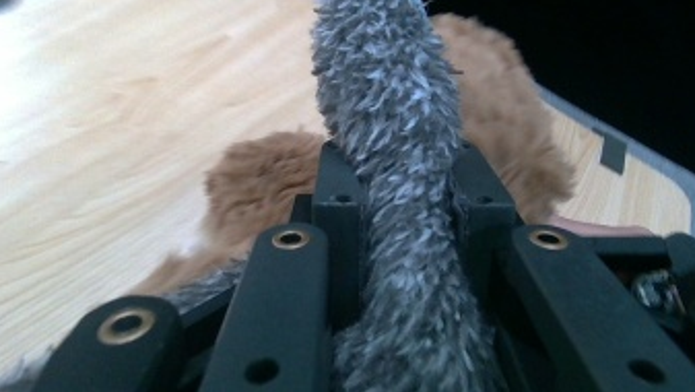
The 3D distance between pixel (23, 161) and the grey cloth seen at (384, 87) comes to 23.5 cm.
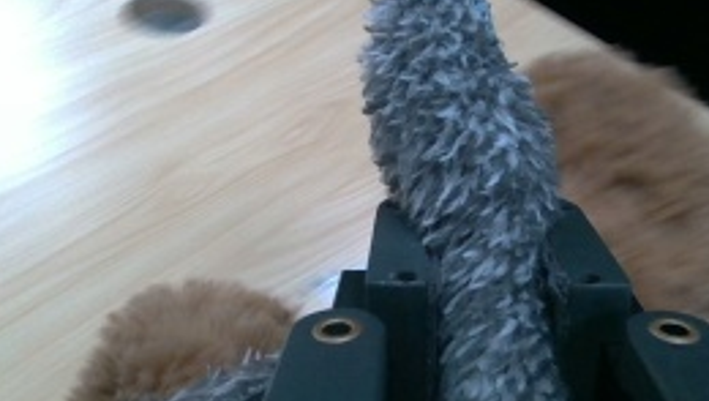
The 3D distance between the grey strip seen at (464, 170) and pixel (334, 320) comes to 3.5 cm.
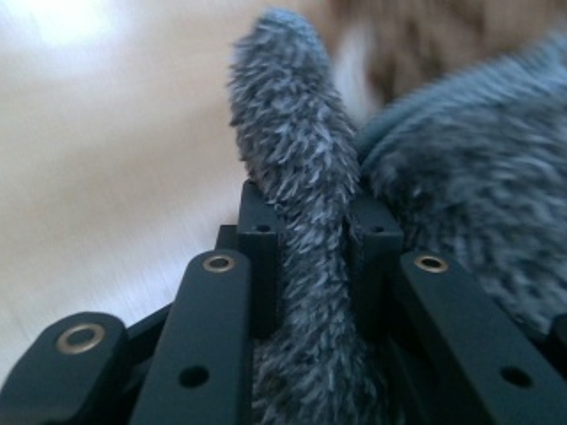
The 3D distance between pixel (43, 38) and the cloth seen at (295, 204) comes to 16.2 cm.
